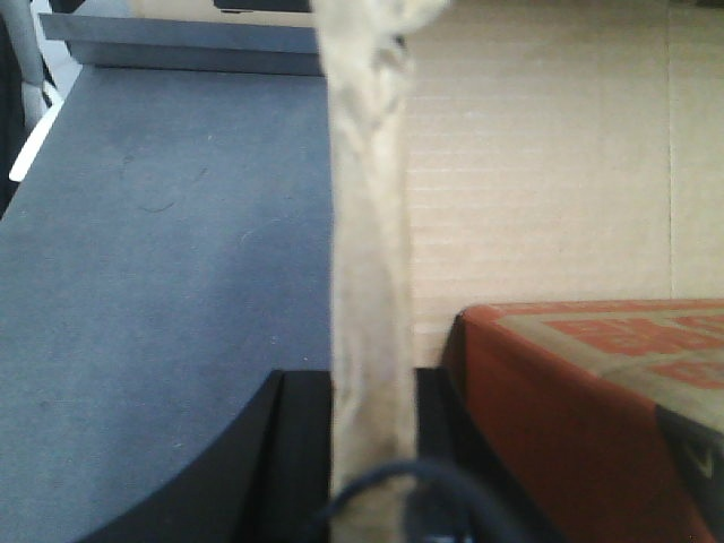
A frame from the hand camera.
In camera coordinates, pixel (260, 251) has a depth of 63.5 centimetres.
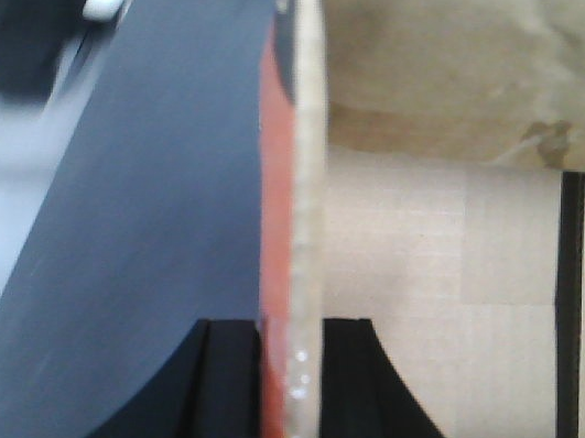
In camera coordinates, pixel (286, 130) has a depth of 8.8 centimetres.
